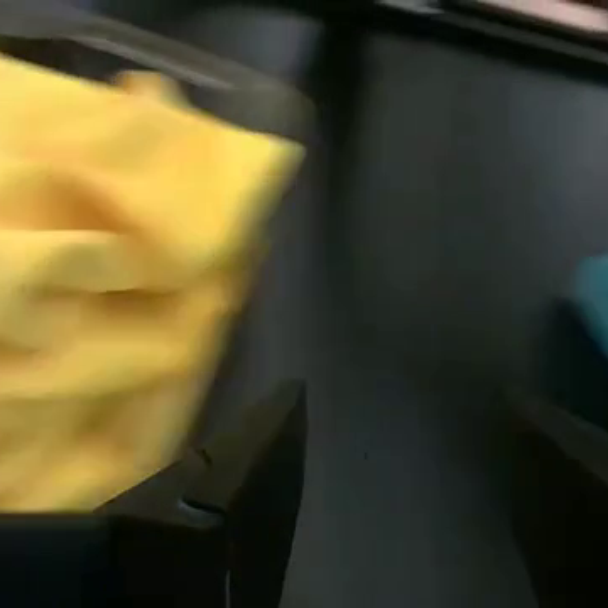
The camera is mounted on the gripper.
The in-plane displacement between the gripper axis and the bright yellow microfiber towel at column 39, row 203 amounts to 10 cm to the left and 3 cm up.
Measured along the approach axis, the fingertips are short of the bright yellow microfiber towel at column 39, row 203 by 6 cm.
